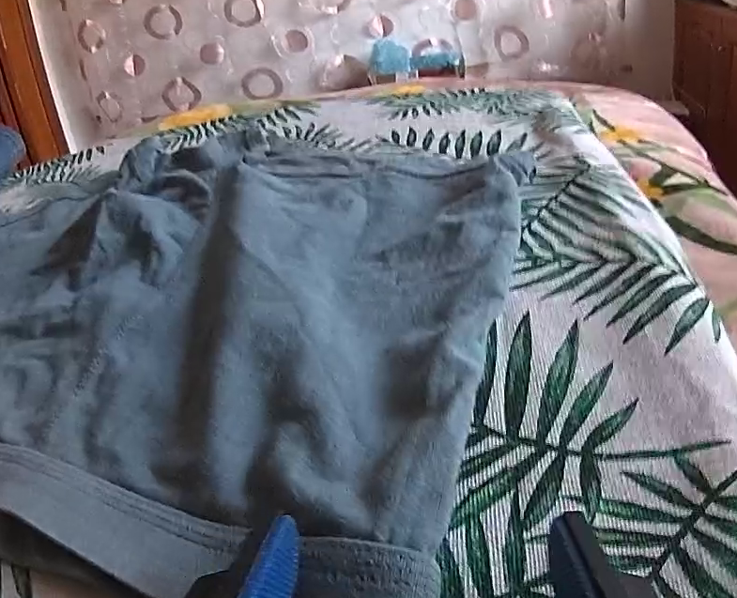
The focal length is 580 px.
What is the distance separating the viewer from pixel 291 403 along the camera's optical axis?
0.21m

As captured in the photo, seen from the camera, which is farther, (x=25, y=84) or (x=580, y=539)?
(x=25, y=84)

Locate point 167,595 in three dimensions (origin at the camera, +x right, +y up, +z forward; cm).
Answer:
(-6.0, -8.3, 15.0)

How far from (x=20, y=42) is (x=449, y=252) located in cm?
239.8

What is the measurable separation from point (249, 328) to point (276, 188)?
0.457ft

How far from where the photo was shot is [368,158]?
417 millimetres

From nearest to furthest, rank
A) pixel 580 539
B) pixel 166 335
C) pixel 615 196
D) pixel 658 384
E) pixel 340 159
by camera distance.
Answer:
pixel 580 539 → pixel 658 384 → pixel 166 335 → pixel 615 196 → pixel 340 159

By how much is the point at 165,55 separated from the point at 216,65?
0.22 metres

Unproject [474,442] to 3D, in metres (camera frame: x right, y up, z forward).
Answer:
(0.036, -0.049, 0.199)

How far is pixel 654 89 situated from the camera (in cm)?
203.0

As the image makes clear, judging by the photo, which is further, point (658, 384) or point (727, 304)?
point (727, 304)

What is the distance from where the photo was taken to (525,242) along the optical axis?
0.994ft

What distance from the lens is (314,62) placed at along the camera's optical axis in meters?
2.13

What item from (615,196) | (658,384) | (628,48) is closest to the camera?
(658,384)

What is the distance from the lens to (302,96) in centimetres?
219.8

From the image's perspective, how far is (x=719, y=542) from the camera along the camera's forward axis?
0.15 meters

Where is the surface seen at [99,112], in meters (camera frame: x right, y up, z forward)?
(-1.133, 0.816, 2.252)

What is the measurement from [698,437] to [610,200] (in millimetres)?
183

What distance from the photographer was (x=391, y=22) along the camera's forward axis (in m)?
2.03

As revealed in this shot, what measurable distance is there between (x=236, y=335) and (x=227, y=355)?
0.46 inches

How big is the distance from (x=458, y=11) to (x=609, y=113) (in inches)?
38.40

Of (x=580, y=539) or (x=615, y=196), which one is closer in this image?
(x=580, y=539)

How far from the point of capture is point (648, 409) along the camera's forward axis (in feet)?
0.65
